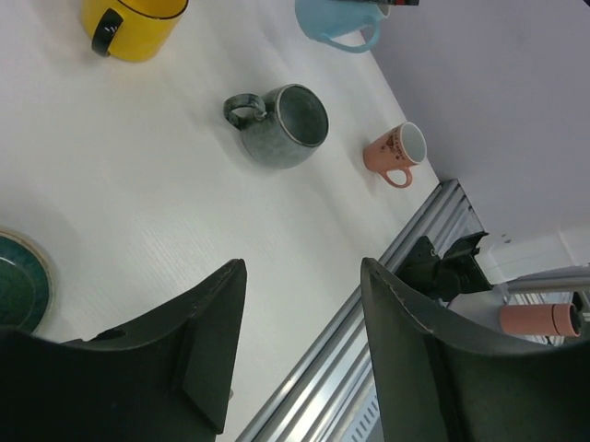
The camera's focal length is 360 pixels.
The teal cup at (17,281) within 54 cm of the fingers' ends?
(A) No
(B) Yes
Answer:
B
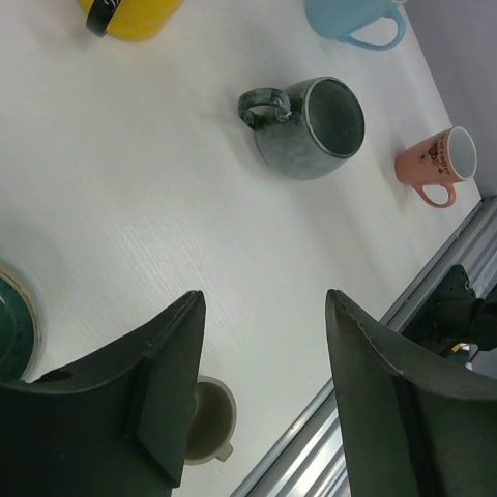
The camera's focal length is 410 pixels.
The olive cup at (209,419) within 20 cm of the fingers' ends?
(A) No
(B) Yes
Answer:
A
